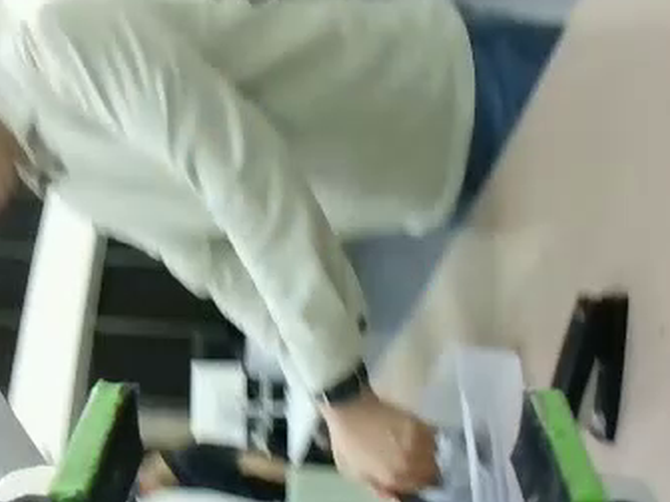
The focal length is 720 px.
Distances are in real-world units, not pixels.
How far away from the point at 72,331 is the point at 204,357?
1018mm

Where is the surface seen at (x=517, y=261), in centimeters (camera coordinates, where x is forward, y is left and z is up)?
(75.6, -19.6, -1.4)

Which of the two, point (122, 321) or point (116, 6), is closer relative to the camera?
point (116, 6)

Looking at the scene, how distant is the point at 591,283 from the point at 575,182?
97 millimetres

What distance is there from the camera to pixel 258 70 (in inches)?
32.57

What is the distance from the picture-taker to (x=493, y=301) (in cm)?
81.5

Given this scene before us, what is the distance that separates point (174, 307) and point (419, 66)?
4.690 meters

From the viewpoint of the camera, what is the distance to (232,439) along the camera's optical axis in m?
4.184

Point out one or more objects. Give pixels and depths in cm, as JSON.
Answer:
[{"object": "stapler", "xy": [591, 363], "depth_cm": 53.9}]

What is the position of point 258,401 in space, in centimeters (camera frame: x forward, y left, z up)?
(427.3, 45.4, -91.5)

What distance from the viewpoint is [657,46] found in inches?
19.69

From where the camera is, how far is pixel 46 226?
536.3 cm

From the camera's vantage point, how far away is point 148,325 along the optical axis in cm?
529.5

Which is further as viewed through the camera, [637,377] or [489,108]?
[489,108]

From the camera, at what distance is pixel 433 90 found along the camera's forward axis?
0.884m

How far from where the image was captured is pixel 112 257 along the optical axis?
538.6cm

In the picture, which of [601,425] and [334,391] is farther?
[334,391]

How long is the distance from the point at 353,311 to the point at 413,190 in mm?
251
